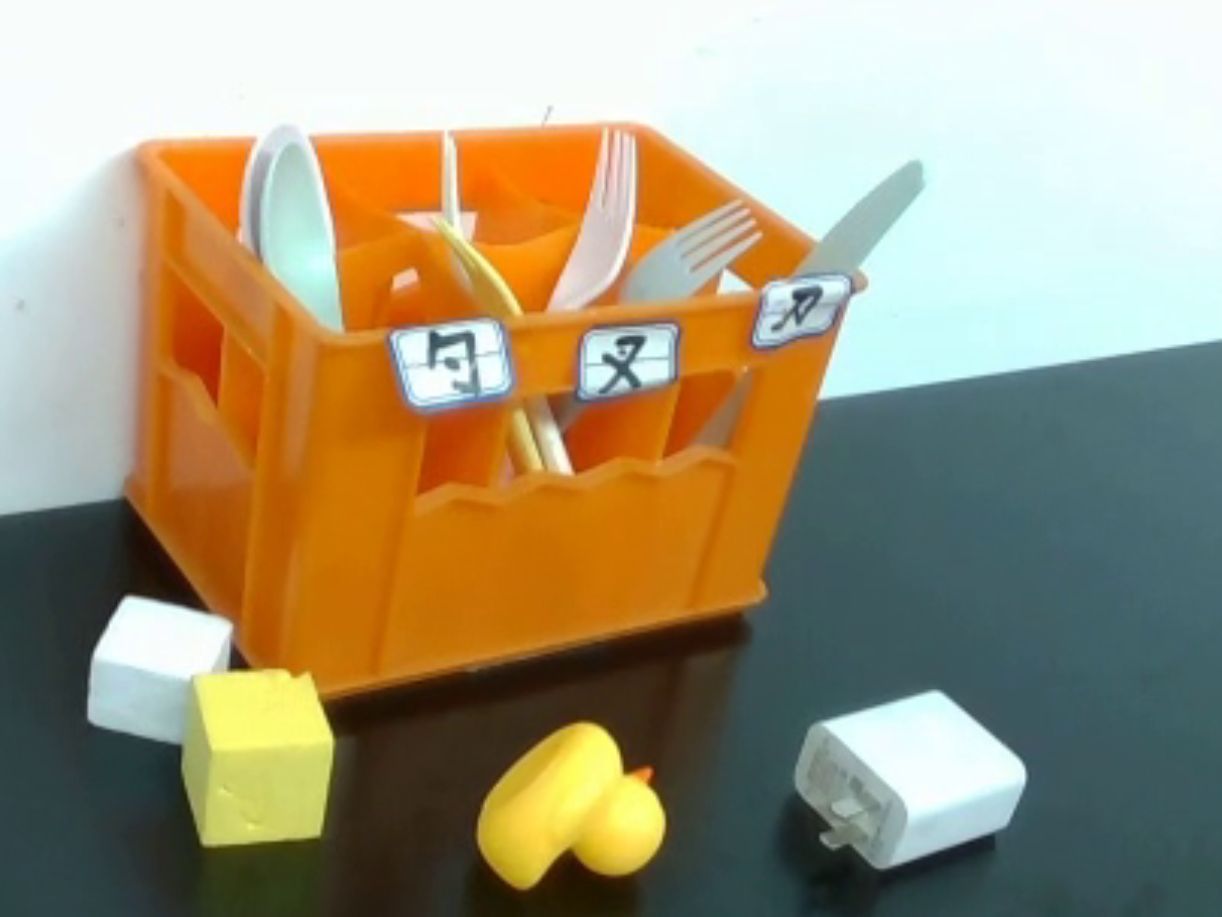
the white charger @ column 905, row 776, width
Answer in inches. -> 2.5
